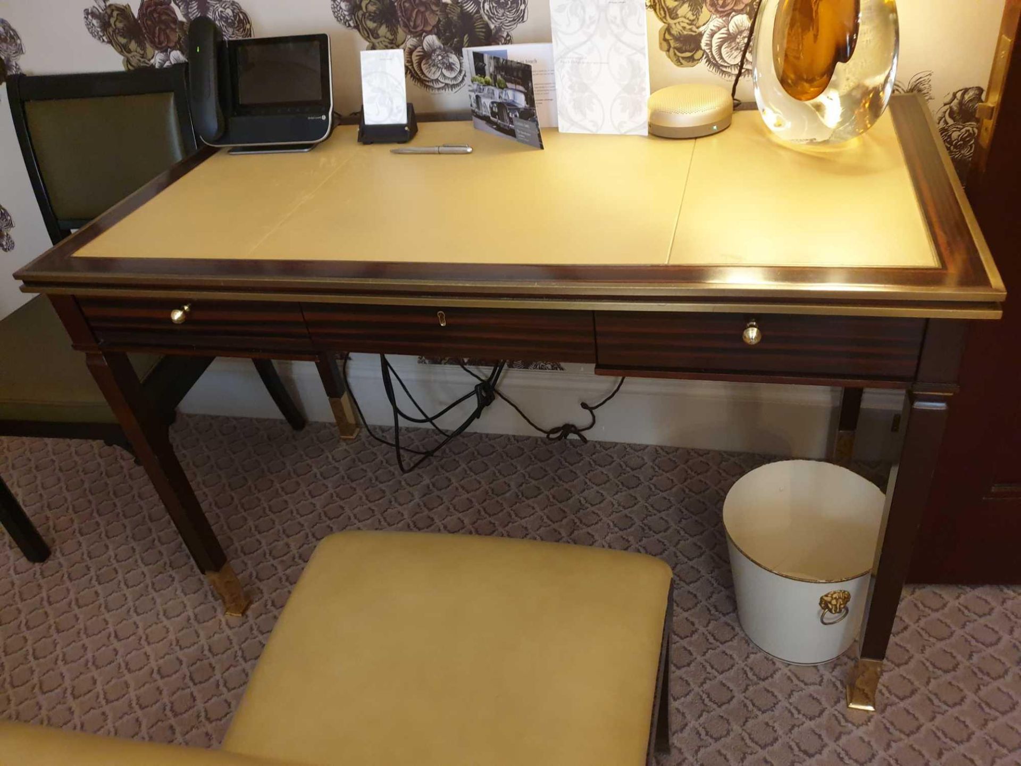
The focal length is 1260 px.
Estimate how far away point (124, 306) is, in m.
1.854
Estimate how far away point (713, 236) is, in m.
1.680
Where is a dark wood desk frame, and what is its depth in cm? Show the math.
Location: (567, 331)
Opposite edges: (24, 288), (995, 317)
Span in pixels = √((995 - 24)² + (317 - 288)²) = 971 px
Actual span ≈ 131.5 cm
Distance from the camera = focal length × actual span / span in pixels = 1260 × 131.5 / 971 = 170.6 cm
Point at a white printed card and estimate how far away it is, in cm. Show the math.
Location: (384, 87)
Opposite edges: (381, 50), (386, 124)
Span in pixels = √((386 - 381)² + (124 - 50)²) = 74 px
Actual span ≈ 11.9 cm
Distance from the camera = focal length × actual span / span in pixels = 1260 × 11.9 / 74 = 202.6 cm
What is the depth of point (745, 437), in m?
2.435
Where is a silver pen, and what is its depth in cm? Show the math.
Location: (434, 149)
Opposite edges: (390, 150), (471, 148)
Span in pixels = √((471 - 390)² + (150 - 148)²) = 81 px
Actual span ≈ 12.7 cm
Distance from the camera = focal length × actual span / span in pixels = 1260 × 12.7 / 81 = 197.6 cm
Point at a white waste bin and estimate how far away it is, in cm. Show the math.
Location: (803, 557)
Opposite edges: (801, 663), (804, 460)
Span in pixels = √((804 - 801)² + (663 - 460)²) = 203 px
Actual span ≈ 33.5 cm
Distance from the camera = focal length × actual span / span in pixels = 1260 × 33.5 / 203 = 207.9 cm
